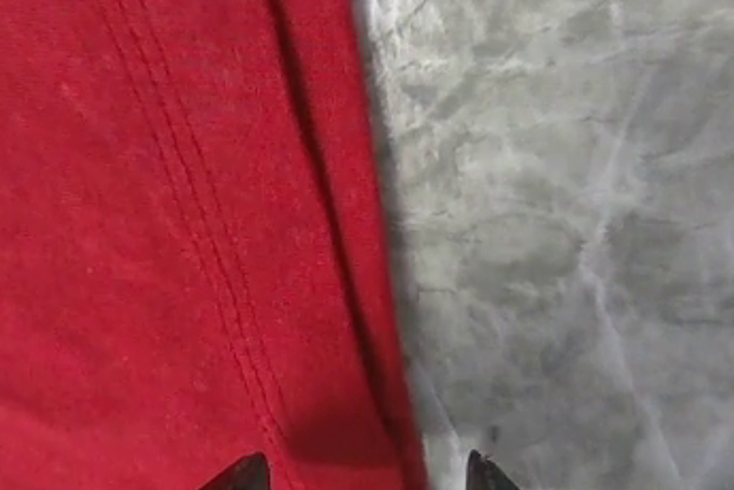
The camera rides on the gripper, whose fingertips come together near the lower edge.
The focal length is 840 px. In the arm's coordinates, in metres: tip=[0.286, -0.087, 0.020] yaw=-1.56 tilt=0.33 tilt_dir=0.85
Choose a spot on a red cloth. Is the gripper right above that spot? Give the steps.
Red cloth: at (43, 239)
Spot straight below the gripper: (370, 458)
Gap right in the picture ≈ -0.060 m
Gap up in the picture ≈ 0.036 m
Picture right, in the arm's axes = (cos(yaw), sin(yaw)) = (cos(-1.56), sin(-1.56)) = (0.011, -1.000)
Picture up, in the arm's axes = (-sin(yaw), cos(yaw)) = (1.000, 0.011)
Move = gap right × picture right + gap up × picture up = -0.060 × (0.011, -1.000) + 0.036 × (1.000, 0.011) = (0.035, 0.060) m
New position = tip + move = (0.286, -0.087) + (0.035, 0.060) = (0.321, -0.027) m
Length of the move = √(0.035² + 0.060²) = 0.069 m
Lined up (within 0.02 m)? 0.069 ≥ 0.02, so no
